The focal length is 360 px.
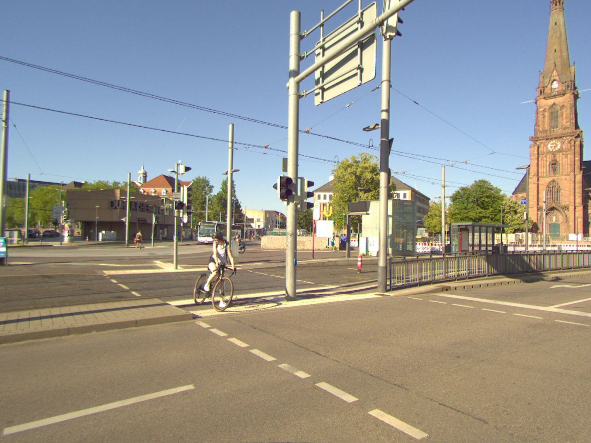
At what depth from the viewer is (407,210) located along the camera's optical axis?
2927 cm

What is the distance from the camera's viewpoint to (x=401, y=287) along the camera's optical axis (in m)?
11.0

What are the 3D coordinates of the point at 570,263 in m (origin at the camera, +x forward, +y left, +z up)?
(20.21, -14.86, -2.20)

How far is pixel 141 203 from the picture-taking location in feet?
199

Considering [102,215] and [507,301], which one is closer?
[507,301]

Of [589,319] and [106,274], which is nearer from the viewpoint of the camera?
[589,319]

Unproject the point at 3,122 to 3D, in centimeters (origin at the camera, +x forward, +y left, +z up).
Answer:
(1601, 1318, 428)

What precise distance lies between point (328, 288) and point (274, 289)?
1.59 m

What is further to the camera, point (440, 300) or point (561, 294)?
point (561, 294)

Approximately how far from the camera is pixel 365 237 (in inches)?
1119

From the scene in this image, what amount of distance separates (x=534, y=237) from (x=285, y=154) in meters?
55.6

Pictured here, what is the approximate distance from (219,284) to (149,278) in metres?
5.37

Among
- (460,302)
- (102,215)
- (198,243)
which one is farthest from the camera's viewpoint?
(102,215)

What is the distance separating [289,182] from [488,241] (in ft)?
135

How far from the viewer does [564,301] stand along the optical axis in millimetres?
9152

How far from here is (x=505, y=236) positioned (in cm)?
5224

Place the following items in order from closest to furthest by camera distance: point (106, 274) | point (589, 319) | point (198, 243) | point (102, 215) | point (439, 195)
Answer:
point (589, 319)
point (106, 274)
point (439, 195)
point (198, 243)
point (102, 215)

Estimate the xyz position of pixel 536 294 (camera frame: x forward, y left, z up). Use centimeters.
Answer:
(1037, -672, -197)

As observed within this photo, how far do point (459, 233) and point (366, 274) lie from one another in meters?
20.9

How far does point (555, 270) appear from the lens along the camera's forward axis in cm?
1782

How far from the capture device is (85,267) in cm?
1425

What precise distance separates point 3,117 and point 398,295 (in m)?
18.5

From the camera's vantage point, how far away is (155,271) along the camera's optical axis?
1462 cm
